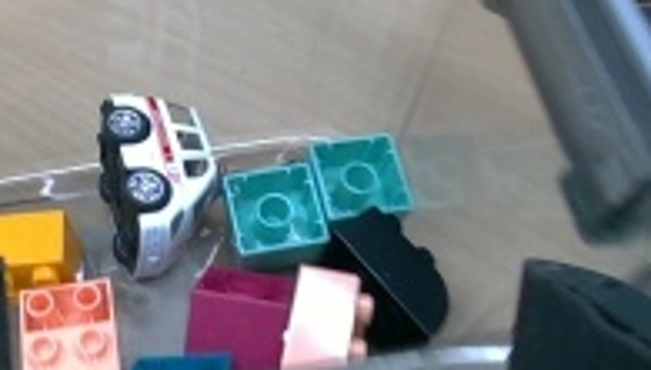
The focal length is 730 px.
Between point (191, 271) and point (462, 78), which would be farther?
point (191, 271)

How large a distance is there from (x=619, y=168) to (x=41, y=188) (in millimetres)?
212

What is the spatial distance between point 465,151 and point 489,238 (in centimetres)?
2.7

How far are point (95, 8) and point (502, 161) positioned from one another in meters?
0.14

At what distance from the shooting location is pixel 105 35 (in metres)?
0.26

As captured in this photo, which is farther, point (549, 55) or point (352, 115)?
point (352, 115)

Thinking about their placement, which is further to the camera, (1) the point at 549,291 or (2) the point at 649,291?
(2) the point at 649,291

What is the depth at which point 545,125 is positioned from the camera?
0.613 ft

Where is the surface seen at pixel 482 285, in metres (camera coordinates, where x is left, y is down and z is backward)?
(-0.045, 0.030, -0.225)

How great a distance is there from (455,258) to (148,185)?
0.10 m

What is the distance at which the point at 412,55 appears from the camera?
25.4cm

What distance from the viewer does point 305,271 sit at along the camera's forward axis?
0.23 m

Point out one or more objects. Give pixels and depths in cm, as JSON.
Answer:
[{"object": "salmon brick", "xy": [68, 341], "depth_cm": 22.7}, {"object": "box", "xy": [572, 38], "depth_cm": 17.5}, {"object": "toy car", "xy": [158, 181], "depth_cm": 23.9}, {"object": "magenta brick", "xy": [242, 315], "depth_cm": 22.9}]

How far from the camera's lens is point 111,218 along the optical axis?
27.9 cm

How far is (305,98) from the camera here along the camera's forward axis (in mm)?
297

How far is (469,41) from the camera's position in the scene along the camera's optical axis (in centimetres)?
22.2

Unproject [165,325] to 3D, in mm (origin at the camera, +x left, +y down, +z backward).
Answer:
(58, 51, -257)

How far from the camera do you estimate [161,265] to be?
0.805 feet
